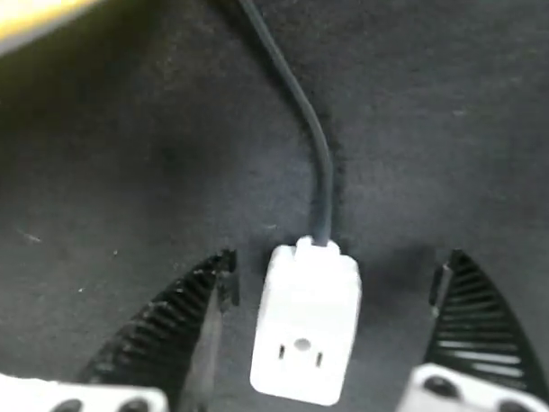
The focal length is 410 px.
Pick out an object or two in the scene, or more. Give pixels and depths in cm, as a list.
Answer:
- white outlet socket [304, 331]: 12.2 cm

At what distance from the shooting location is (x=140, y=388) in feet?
0.247

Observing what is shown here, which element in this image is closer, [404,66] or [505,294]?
[404,66]

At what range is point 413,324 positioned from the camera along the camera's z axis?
0.482 feet

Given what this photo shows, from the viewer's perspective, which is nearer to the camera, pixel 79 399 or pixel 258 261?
pixel 79 399

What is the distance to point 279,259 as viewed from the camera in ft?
0.417

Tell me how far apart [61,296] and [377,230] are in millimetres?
126

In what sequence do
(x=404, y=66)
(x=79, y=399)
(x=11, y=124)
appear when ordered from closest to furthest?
(x=79, y=399)
(x=404, y=66)
(x=11, y=124)

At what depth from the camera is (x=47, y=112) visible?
0.115 meters

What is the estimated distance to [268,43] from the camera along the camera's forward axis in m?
0.096

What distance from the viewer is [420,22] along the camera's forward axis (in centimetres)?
9.0

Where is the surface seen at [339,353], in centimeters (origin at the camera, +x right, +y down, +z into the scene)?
(1.9, 4.4, 12.3)

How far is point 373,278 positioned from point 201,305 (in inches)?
2.42

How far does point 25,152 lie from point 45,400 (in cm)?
8.0

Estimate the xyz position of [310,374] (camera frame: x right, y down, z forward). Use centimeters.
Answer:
(1.1, 5.1, 12.6)

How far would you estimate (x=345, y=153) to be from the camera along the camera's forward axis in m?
0.111

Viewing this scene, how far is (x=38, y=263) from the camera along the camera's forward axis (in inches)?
6.05

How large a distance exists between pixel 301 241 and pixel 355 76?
53mm
